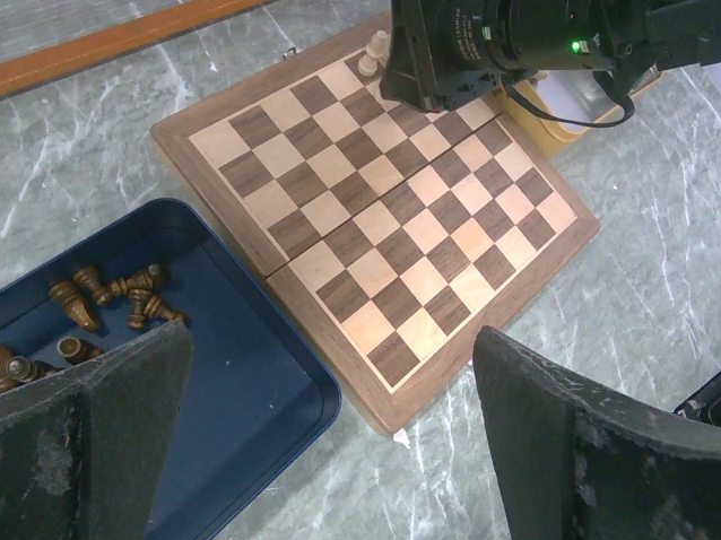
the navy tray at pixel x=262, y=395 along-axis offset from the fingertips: 2.8 inches.
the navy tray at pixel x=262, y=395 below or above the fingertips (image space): Below.
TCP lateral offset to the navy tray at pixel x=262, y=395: 2.2 inches to the left.
